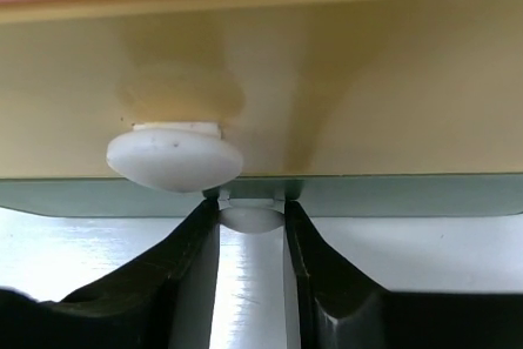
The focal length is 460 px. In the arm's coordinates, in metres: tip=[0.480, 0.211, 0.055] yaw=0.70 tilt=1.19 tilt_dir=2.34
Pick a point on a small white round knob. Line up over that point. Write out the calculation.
Small white round knob: pixel (253, 216)
Where the gripper would land: (250, 213)
Offset right in the image ≈ 0.002 m
Offset up in the image ≈ -0.003 m
Image right, in the arm's axes = (cos(yaw), sin(yaw)) = (cos(0.70), sin(0.70)) = (0.765, 0.644)
Image up, in the arm's axes = (-sin(yaw), cos(yaw)) = (-0.644, 0.765)
Move = offset right × image right + offset up × image up = 0.002 × (0.765, 0.644) + (-0.003) × (-0.644, 0.765) = (0.003, -0.001) m
Target = tip + move = (0.480, 0.211) + (0.003, -0.001) = (0.483, 0.210) m
Length of the move = √(0.003² + (-0.001)²) = 0.003 m
Lined up to begin with (within 0.02 m)? 0.003 < 0.02, so yes
